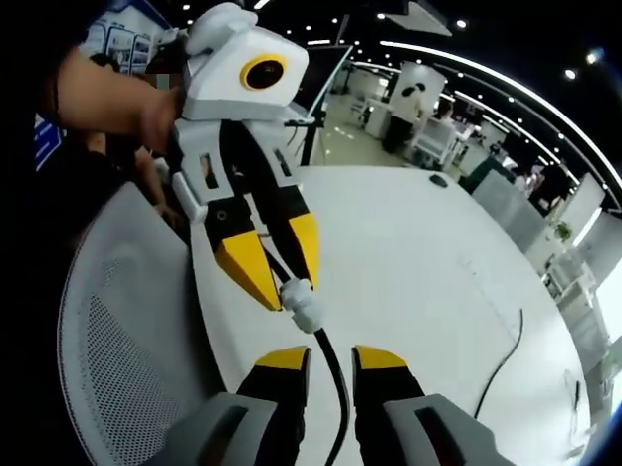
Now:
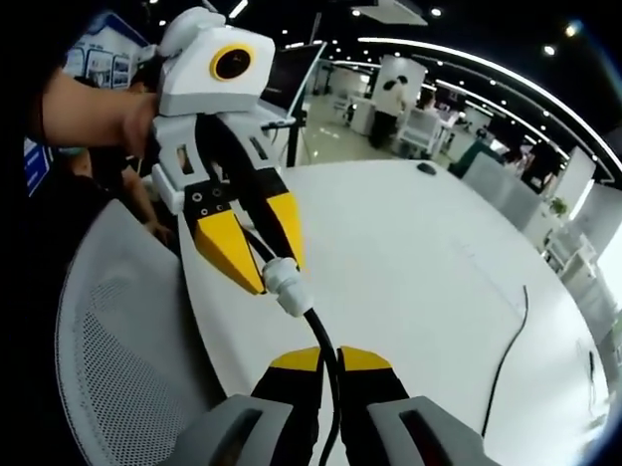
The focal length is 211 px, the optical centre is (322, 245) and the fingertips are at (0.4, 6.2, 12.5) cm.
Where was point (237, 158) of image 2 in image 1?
[261, 172]
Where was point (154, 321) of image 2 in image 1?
[160, 310]
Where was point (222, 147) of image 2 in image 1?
[246, 158]
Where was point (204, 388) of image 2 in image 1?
[203, 379]
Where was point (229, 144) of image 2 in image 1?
[253, 156]
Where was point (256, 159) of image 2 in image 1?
[279, 176]
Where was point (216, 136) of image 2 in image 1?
[240, 146]
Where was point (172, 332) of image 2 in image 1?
[176, 322]
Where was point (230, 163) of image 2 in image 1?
[253, 175]
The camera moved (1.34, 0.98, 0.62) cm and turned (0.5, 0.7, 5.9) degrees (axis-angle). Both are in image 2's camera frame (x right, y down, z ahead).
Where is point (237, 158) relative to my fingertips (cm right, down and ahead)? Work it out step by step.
Match in image 1: (261, 172)
Lens distortion: too large to triangulate
Estimated depth ≈ 13.1 cm
Right of the camera ≈ -6.0 cm
Down from the camera ≈ -6.1 cm
Offset = (right, down, depth) - fingertips = (-6.0, -6.1, 13.1) - (0.4, 6.2, 12.5) = (-6.4, -12.3, 0.6) cm
If I closed now, would that point be between the fingertips? no
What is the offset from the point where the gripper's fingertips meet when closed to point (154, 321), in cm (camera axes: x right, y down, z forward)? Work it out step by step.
Match in image 1: (160, 310)
Lens distortion: too large to triangulate
Estimated depth ≈ 19.5 cm
Right of the camera ≈ -21.8 cm
Down from the camera ≈ 9.8 cm
Offset = (right, down, depth) - fingertips = (-21.8, 9.8, 19.5) - (0.4, 6.2, 12.5) = (-22.2, 3.6, 7.0) cm
If I closed now, would that point be between the fingertips? no
